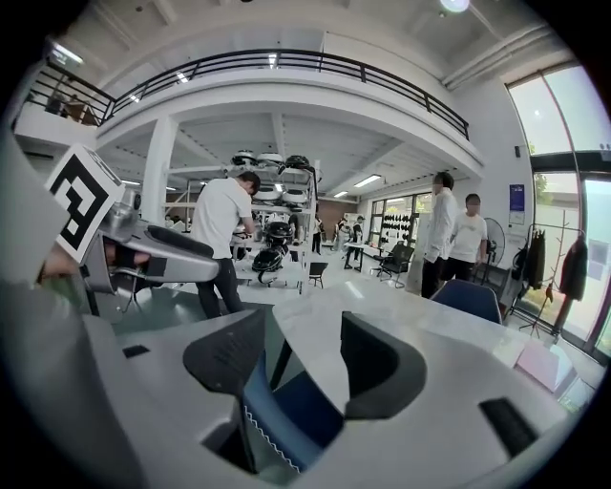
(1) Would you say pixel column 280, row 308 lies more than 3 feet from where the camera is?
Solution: no
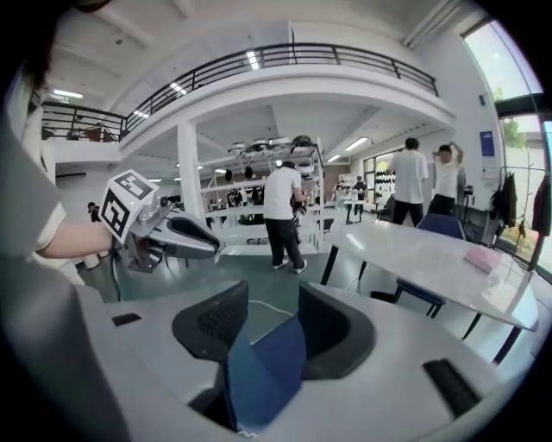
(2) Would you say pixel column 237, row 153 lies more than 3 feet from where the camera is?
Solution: yes
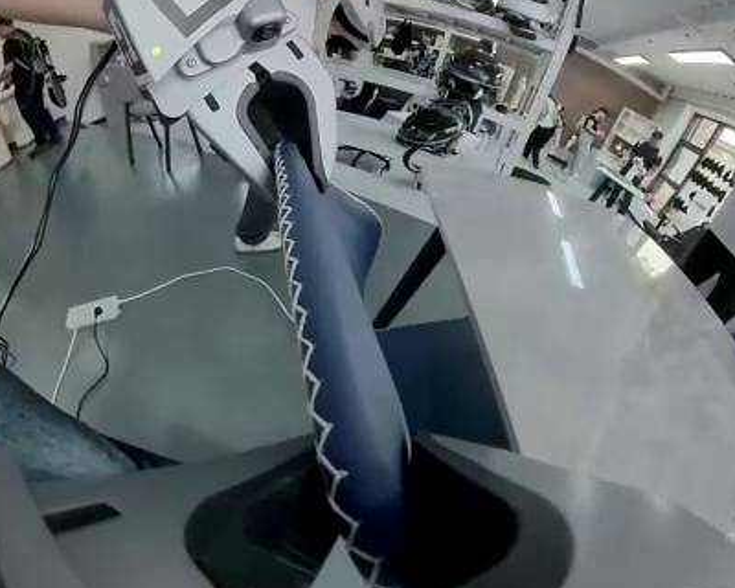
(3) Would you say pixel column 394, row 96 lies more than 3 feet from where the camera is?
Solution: yes
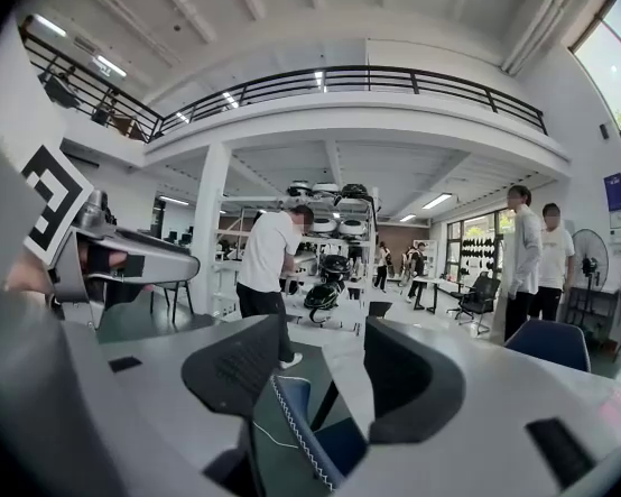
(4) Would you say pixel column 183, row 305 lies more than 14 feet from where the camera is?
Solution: no
